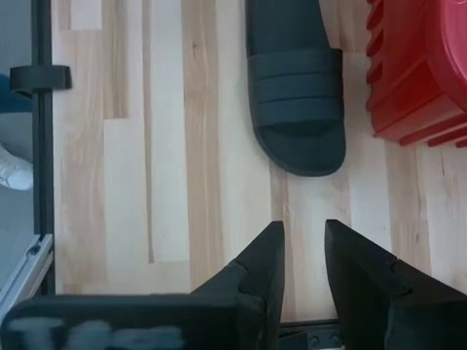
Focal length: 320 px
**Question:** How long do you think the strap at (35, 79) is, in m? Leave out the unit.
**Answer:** 0.061

